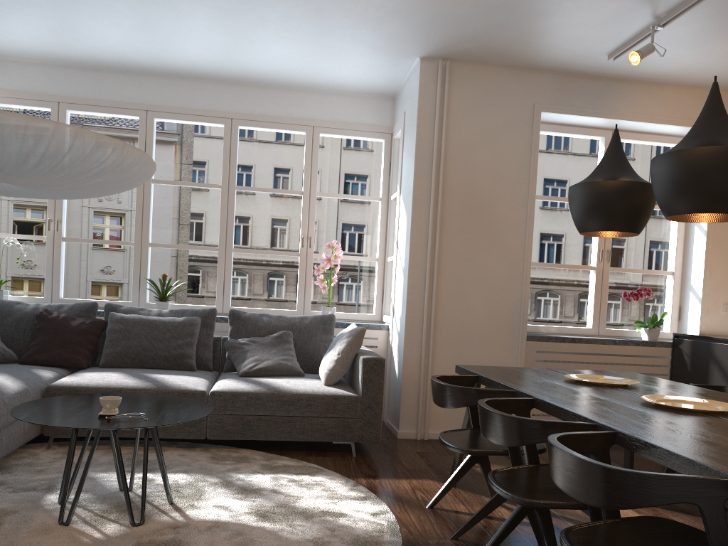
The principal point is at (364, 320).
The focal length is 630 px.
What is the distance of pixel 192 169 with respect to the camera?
2294 inches

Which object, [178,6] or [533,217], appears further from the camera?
[533,217]

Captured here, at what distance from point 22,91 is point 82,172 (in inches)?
122

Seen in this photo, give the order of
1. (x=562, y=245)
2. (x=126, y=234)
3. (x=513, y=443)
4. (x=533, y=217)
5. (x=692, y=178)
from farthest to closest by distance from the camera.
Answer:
(x=126, y=234), (x=562, y=245), (x=533, y=217), (x=692, y=178), (x=513, y=443)

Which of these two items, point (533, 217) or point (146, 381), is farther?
point (533, 217)

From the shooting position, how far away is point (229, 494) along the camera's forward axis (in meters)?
3.15

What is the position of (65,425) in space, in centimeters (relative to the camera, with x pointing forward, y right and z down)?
(245, -116, 41)

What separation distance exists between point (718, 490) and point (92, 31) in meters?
4.71

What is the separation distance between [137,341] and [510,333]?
273 cm

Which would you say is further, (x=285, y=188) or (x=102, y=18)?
(x=285, y=188)

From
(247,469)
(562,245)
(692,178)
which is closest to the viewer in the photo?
(692,178)

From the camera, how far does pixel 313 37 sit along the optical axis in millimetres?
4302

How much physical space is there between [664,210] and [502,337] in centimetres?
239

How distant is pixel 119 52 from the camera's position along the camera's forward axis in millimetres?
4783

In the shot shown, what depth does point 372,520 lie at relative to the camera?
289 centimetres

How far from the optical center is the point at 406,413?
184 inches

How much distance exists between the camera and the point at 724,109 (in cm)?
236

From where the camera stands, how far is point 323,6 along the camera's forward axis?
384cm

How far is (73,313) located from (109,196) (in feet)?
193

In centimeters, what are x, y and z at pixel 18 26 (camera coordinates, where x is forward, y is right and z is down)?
(440, -242, -206)

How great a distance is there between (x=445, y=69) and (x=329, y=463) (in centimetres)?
292

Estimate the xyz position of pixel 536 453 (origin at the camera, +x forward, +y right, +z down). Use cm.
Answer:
(254, 70, 54)

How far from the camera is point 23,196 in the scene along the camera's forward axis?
3176 millimetres
